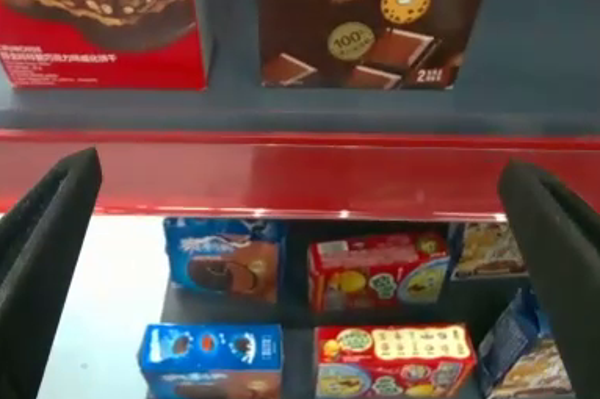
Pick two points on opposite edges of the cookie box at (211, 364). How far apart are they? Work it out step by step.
True size ≈ 13.4 cm
Edges: (140, 364), (281, 364)
Size in pixels = 281 - 140 = 141 px
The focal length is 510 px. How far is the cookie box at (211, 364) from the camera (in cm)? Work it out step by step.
Distance from the camera = focal length * true size / size in pixels = 510 * 13.4 / 141 = 48.5 cm
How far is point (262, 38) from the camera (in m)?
0.225
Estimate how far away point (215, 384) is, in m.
0.491
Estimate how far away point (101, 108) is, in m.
0.236
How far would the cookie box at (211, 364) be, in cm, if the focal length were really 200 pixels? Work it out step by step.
Distance from the camera = focal length * true size / size in pixels = 200 * 13.4 / 141 = 19.0 cm
